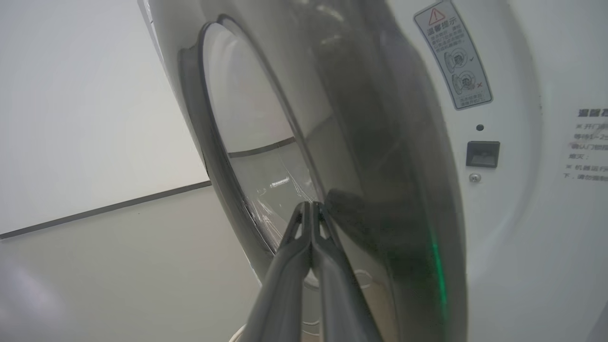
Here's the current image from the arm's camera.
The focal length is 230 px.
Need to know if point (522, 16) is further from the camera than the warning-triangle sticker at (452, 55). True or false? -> false
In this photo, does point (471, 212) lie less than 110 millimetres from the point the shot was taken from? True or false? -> false
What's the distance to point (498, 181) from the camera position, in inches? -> about 7.8 inches
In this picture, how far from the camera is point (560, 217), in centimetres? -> about 16.4 centimetres
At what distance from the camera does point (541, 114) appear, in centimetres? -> about 15.5 centimetres
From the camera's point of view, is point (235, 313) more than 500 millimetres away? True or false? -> true
